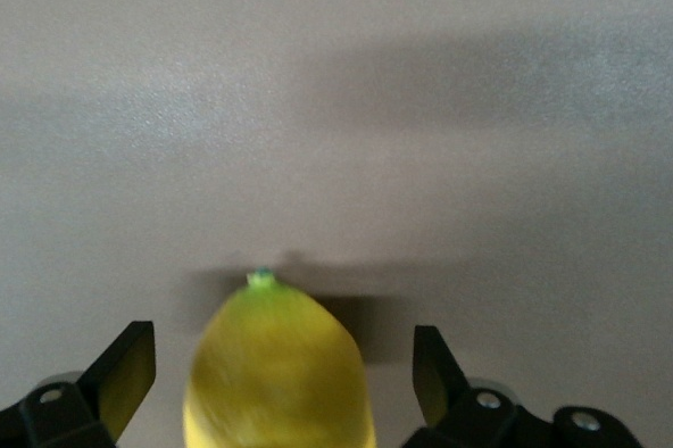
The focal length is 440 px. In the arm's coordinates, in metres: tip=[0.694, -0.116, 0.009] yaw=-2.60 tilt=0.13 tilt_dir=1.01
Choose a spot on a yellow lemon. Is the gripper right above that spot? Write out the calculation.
Yellow lemon: pixel (275, 392)
Going straight down, the gripper lands at: (285, 346)
Error right in the picture ≈ 0.004 m
Error up in the picture ≈ 0.005 m, ignoring height (the point only appears below the landing spot because of the viewpoint)
Picture right, in the arm's axes = (cos(yaw), sin(yaw)) = (cos(-2.60), sin(-2.60)) = (-0.857, -0.516)
Picture up, in the arm's axes = (-sin(yaw), cos(yaw)) = (0.516, -0.857)
Move = error right * picture right + error up * picture up = 0.004 * (-0.857, -0.516) + 0.005 * (0.516, -0.857) = (-0.001, -0.006) m
Target = tip + move = (0.694, -0.116) + (-0.001, -0.006) = (0.693, -0.122) m
Length of the move = sqrt((-0.001)^2 + (-0.006)^2) = 0.006 m
Lined up (within 0.02 m)? 0.006 < 0.02, so yes
